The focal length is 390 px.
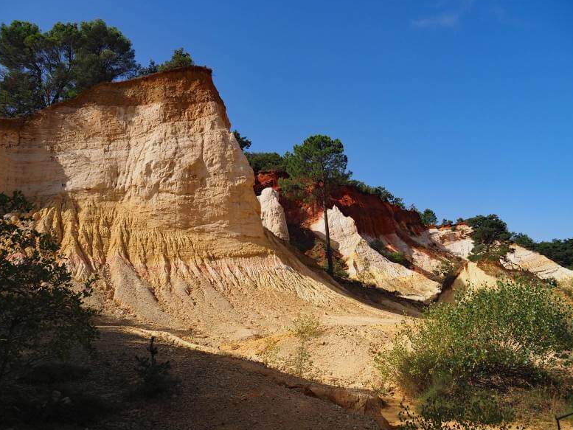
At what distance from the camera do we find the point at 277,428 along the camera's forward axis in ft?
19.7

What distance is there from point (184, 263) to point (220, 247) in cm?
202

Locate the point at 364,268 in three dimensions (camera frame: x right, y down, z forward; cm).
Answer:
(702, 477, 3535)

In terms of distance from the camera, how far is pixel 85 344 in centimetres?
578

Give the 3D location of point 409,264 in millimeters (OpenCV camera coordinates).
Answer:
(13781, 5536, 44034)

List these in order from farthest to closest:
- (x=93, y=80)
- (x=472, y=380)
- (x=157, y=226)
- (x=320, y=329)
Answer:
1. (x=93, y=80)
2. (x=157, y=226)
3. (x=320, y=329)
4. (x=472, y=380)

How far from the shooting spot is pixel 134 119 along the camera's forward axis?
20.7m

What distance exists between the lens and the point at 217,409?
636 cm

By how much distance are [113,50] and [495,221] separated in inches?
1917

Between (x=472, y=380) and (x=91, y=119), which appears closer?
(x=472, y=380)

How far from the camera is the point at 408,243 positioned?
173 ft

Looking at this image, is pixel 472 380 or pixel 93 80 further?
pixel 93 80

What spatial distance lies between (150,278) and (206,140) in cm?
762

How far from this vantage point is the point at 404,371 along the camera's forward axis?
9827mm

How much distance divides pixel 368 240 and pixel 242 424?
140 ft

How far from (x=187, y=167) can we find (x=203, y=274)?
5.45 meters

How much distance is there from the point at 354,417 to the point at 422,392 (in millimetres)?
3163

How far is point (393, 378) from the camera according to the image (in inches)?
407

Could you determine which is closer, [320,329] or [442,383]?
[442,383]

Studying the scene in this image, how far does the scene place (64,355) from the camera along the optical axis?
221 inches

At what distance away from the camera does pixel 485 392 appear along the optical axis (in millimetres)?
8726

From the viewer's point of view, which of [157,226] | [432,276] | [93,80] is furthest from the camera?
[432,276]

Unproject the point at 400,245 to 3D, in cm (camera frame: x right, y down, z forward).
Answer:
(1485, 394, 5113)
